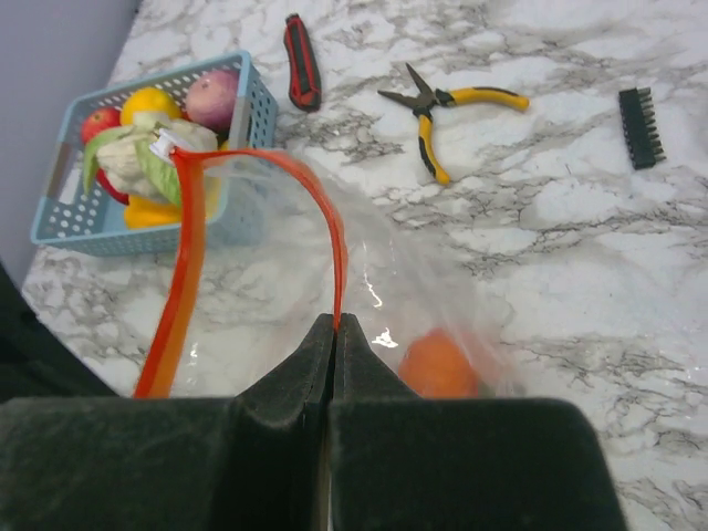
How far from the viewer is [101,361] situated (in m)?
0.537

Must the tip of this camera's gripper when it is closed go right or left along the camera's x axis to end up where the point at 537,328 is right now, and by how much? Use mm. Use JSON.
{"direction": "right", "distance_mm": 156}

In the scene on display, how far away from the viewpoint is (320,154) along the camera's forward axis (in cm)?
50.0

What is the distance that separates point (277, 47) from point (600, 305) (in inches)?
19.92

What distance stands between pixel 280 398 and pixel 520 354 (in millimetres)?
321

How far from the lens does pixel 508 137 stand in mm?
420

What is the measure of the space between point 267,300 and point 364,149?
19.6 cm

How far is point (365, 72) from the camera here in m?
0.511

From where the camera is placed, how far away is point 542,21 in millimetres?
443

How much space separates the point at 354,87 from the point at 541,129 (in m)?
0.220

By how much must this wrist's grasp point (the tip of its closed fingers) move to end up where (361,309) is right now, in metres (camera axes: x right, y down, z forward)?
(0.010, 0.019, 0.258)

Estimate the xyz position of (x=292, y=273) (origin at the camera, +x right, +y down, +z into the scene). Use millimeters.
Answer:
(-69, 6, 467)

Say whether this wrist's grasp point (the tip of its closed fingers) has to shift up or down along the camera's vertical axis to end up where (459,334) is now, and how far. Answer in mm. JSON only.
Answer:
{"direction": "down", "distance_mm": 39}

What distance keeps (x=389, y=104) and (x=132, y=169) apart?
10.84 inches

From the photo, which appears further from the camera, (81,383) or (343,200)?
(343,200)

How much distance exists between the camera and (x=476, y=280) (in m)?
0.392

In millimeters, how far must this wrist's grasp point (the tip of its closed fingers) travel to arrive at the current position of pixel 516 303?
266

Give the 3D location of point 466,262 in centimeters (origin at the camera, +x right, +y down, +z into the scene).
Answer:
(10.0, -0.5, 39.9)

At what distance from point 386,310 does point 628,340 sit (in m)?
0.196

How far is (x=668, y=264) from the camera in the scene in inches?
13.31

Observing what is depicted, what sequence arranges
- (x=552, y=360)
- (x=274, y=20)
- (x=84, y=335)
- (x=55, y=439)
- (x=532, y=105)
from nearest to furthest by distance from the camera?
1. (x=55, y=439)
2. (x=552, y=360)
3. (x=532, y=105)
4. (x=84, y=335)
5. (x=274, y=20)

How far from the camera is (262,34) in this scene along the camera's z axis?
60.2cm

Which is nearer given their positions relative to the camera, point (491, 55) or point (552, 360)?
point (552, 360)

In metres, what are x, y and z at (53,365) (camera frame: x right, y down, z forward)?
(-0.100, 0.032, 0.141)

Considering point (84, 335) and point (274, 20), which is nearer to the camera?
point (84, 335)

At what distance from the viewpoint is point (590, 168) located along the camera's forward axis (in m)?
0.382

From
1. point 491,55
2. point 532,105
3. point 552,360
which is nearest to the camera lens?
point 552,360
